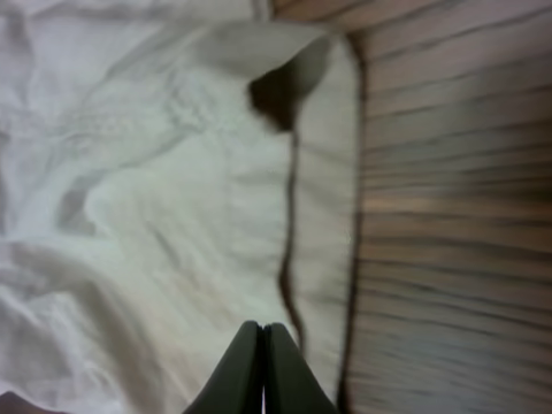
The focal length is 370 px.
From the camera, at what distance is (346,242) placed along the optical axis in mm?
141

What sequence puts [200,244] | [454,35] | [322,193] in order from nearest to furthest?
[454,35], [322,193], [200,244]

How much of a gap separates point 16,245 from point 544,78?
1.010 ft

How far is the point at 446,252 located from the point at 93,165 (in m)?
0.176

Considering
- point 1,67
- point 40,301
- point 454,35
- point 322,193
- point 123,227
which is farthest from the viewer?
point 40,301

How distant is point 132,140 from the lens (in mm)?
179

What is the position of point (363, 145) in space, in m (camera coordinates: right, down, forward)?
(0.030, -0.021, 0.129)

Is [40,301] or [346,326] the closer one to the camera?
[346,326]

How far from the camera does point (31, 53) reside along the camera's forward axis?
20.5 cm

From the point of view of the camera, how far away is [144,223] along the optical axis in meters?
0.189

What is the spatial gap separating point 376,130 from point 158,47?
0.327 ft

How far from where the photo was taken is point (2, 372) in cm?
25.9

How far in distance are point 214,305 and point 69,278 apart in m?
0.118

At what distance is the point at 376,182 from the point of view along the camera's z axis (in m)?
0.131

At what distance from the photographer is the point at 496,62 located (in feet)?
0.344

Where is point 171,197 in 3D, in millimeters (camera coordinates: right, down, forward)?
(-50, -5, 177)

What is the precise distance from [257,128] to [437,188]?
6.8 centimetres

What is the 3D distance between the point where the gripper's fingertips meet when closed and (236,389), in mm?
35

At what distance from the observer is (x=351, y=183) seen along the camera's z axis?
0.440 feet

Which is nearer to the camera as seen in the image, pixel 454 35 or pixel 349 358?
pixel 454 35

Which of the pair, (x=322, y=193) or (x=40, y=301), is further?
(x=40, y=301)

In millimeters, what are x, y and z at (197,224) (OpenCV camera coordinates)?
(-37, 8, 174)

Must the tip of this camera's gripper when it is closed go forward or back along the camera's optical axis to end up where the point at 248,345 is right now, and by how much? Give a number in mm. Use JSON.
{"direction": "back", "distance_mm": 19}

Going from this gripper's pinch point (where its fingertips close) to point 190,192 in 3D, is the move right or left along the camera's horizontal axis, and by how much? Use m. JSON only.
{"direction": "left", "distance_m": 0.036}

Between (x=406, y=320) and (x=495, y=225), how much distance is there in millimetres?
46

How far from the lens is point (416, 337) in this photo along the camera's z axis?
0.138 m

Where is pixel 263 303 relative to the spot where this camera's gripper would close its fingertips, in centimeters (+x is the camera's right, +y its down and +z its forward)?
(-0.2, 0.8, 7.2)
